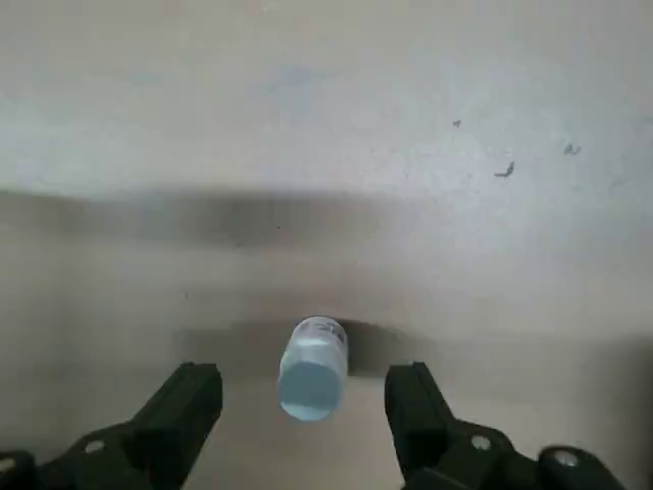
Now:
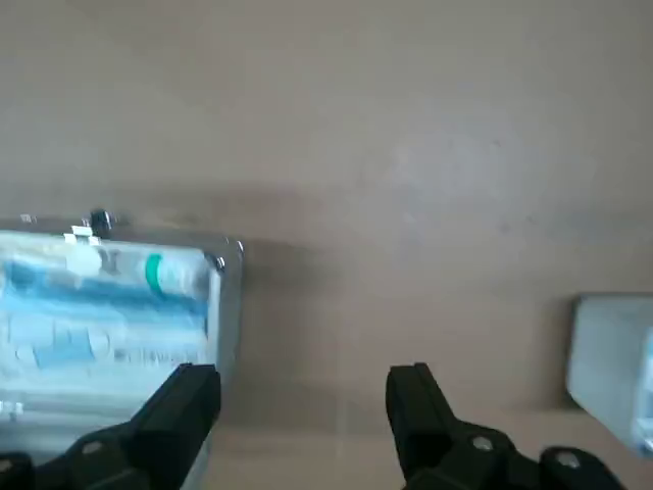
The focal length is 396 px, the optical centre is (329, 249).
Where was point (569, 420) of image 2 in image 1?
out of view
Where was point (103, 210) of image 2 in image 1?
out of view
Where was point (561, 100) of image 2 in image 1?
out of view
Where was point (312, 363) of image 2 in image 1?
[76, 397]
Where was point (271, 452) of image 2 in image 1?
out of view
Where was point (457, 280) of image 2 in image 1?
[365, 240]
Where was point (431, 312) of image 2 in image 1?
[309, 308]
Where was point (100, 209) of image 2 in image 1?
out of view
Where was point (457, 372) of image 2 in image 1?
[367, 434]
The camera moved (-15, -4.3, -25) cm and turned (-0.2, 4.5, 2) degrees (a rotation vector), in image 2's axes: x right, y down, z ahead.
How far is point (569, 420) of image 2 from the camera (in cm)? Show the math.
In image 1: out of view, so can't triangulate
Estimated depth ≈ 49.8 cm
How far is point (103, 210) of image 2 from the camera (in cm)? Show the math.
In image 1: out of view, so can't triangulate
Estimated depth ≈ 44.3 cm
